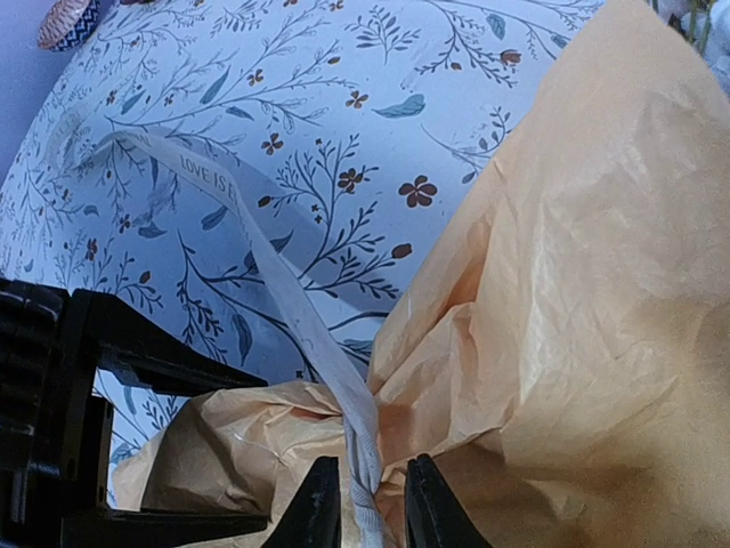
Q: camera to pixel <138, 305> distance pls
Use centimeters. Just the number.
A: 22
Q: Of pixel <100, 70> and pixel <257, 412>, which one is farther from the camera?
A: pixel <100, 70>
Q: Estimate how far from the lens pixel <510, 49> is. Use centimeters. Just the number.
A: 18
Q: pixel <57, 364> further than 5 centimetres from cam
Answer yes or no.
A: yes
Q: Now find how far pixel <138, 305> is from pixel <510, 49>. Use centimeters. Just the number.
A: 27
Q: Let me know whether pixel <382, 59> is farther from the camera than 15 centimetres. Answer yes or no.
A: yes
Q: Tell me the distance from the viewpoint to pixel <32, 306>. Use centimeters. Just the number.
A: 10
